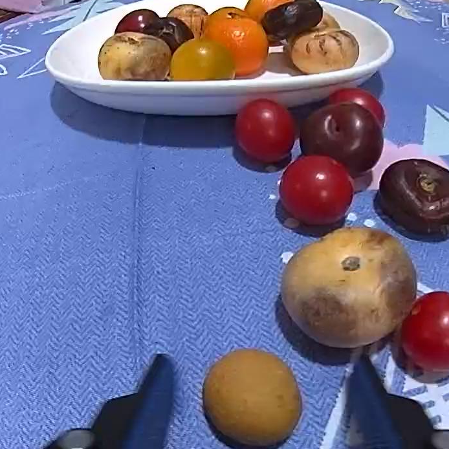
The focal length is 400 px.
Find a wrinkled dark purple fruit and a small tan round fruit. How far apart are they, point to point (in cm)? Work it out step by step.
Wrinkled dark purple fruit: pixel (422, 197), depth ≈ 16.3 cm
Small tan round fruit: pixel (251, 397), depth ≈ 10.0 cm
Offset across the image ≈ 9.8 cm
Depth offset = 16.3 - 10.0 = 6.3 cm
Straight-line distance = √(offset across the image² + depth offset²) = √(9.8² + 6.3²) = 11.7 cm
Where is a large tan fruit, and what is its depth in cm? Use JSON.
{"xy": [347, 285], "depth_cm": 11.7}
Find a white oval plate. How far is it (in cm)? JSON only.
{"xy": [87, 82], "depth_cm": 18.2}
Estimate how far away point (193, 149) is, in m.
0.205
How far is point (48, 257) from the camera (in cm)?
15.5
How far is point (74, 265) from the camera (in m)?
0.153
